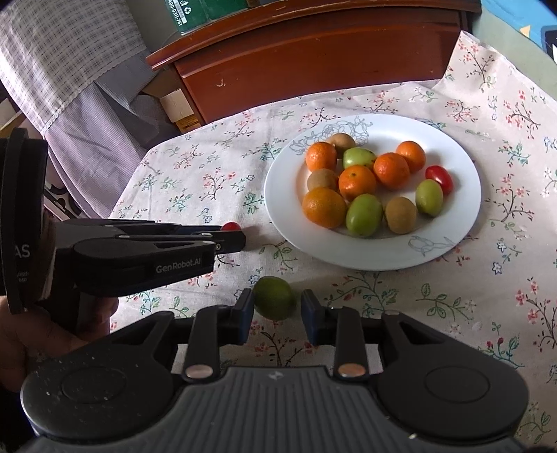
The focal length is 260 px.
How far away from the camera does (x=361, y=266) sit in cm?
17.0

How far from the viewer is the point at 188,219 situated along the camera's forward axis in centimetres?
28.4

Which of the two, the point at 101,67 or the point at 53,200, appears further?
the point at 53,200

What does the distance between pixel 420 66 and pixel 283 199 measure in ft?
0.951

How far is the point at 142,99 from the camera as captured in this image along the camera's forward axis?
488 mm

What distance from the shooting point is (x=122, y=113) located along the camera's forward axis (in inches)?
18.45

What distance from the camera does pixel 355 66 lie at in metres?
0.296

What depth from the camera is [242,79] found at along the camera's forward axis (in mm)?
339

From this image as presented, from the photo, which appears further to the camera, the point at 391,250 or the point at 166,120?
the point at 166,120

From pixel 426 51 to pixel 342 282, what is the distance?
33.8cm

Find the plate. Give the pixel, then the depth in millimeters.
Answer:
(463, 209), 167 millimeters

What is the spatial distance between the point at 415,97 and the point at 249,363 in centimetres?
36.7

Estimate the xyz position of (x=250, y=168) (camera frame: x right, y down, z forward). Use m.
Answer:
(-0.028, -0.076, 0.294)

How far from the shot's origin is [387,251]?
0.173m

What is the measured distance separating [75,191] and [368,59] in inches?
30.20

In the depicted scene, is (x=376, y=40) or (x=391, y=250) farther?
(x=376, y=40)

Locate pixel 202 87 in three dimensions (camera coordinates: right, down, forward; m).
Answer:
(-0.116, -0.233, 0.353)

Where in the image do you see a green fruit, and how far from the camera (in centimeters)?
(275,301), 14.1 centimeters

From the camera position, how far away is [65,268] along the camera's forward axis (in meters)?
0.097
